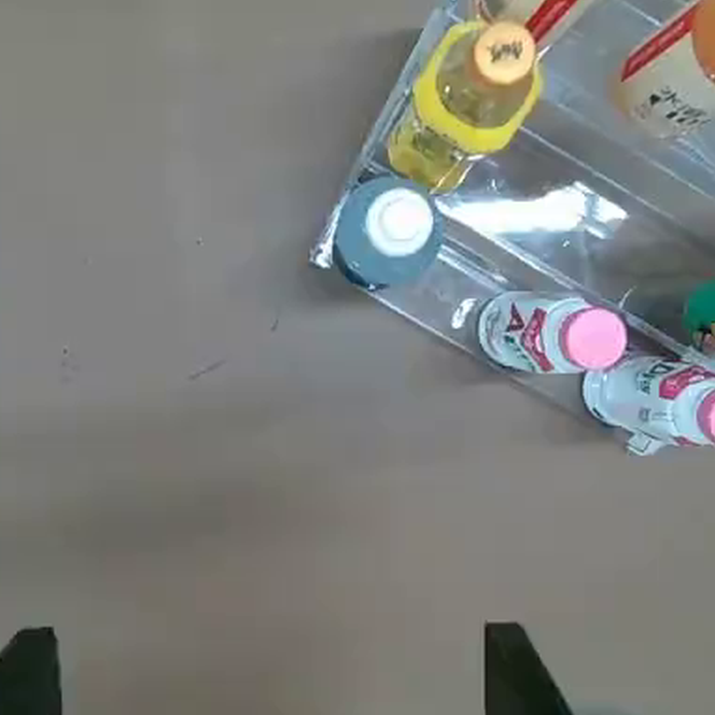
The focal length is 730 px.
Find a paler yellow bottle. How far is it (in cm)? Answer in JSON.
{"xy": [475, 92], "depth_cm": 34.9}
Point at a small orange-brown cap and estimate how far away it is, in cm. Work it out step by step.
Position in the image: (504, 51)
Edge pixels: (504, 21), (504, 84)
Size in pixels = 84 - 21 = 63 px
Real size ~ 2.9 cm
Depth = focal length * real size / size in pixels = 730 * 2.9 / 63 = 33.6 cm
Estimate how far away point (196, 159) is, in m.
0.64
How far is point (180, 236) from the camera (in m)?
0.64
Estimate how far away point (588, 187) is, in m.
0.57
